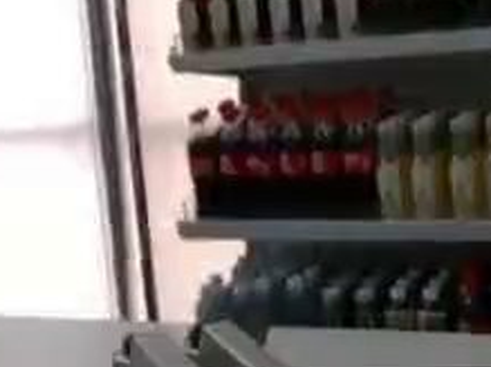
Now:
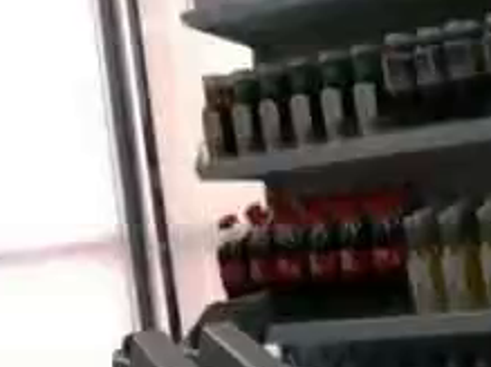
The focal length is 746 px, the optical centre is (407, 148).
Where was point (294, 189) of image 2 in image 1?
[268, 86]
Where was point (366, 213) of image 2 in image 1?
[340, 117]
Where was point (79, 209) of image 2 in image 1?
[49, 94]
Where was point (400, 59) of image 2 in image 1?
out of view
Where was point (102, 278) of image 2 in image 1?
[69, 163]
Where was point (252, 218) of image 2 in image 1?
[224, 114]
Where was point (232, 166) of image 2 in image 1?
[206, 60]
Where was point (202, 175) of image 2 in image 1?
[176, 68]
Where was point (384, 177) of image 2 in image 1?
[360, 83]
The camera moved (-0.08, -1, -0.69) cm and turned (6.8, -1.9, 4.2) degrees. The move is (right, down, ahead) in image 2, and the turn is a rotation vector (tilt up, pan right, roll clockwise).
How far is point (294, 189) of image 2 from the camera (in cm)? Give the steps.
Same point in image 1: (268, 86)
Lens distortion: small
Without the rotation = (268, 86) rotated by (-6.8, 1.9, -4.2) degrees = (293, 184)
Parallax in y = 184 - 189 = -5 px, too small to triangulate
Estimated depth ≈ 190.5 cm
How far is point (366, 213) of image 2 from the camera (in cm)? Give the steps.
Same point in image 1: (340, 117)
Lens distortion: small
Without the rotation = (340, 117) rotated by (-6.8, 1.9, -4.2) degrees = (366, 210)
Parallax in y = 210 - 213 = -3 px, too small to triangulate
Estimated depth ≈ 153.3 cm
